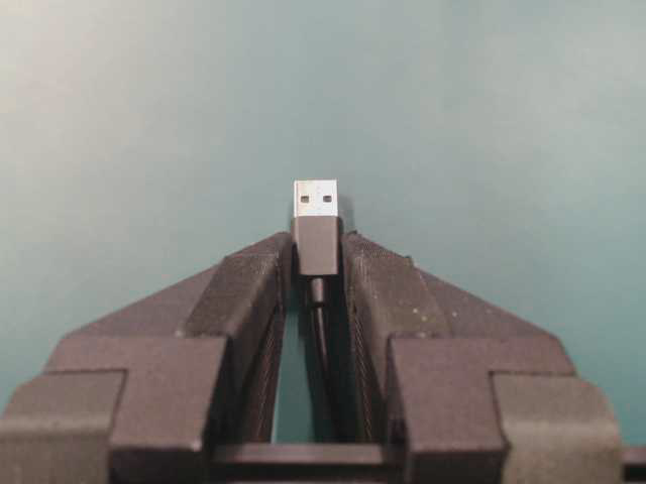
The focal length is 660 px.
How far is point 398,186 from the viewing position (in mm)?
177

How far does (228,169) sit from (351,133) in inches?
1.42

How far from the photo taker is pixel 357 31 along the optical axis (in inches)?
7.94

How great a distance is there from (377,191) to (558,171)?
5.1cm

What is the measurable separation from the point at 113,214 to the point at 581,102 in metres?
0.136

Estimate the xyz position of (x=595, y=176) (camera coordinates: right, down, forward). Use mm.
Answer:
(76, -20, 181)

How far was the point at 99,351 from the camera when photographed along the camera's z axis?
0.083m

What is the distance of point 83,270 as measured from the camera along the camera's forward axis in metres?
0.161

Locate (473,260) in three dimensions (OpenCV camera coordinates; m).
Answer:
(0.039, 0.003, 0.167)

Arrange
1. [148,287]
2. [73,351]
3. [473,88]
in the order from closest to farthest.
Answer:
[73,351] → [148,287] → [473,88]

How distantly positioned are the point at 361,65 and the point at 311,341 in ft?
0.277

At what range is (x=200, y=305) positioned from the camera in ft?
0.328

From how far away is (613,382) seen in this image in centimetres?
15.3

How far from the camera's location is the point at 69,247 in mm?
164

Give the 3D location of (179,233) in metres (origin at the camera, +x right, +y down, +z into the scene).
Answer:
(-0.036, -0.004, 0.167)

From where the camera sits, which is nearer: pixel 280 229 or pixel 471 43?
pixel 280 229

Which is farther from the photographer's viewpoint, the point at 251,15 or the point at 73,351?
the point at 251,15

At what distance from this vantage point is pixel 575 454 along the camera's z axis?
2.73 inches

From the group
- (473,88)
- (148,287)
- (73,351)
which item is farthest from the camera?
(473,88)

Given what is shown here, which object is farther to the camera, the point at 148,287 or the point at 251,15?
the point at 251,15

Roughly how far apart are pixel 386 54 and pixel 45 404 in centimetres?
15.5

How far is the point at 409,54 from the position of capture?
19.9 cm
